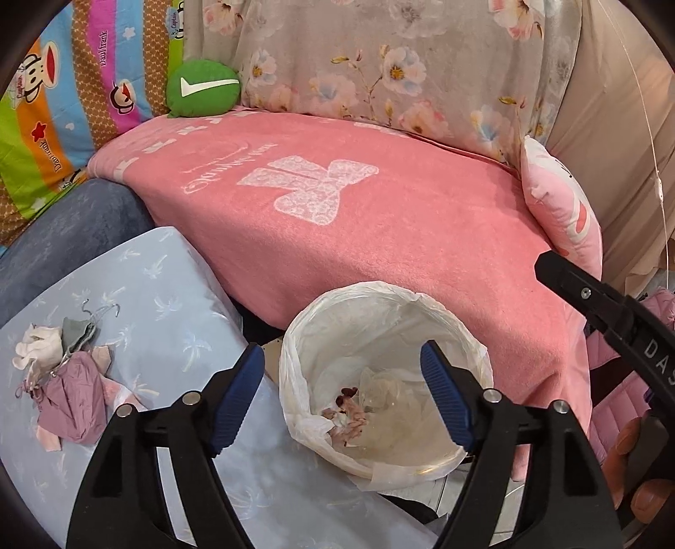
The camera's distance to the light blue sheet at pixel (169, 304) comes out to 0.300 m.
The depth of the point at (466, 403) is 0.074 m.
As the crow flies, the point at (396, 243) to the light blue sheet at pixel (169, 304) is 0.345 m.
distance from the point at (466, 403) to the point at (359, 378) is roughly 0.407 m
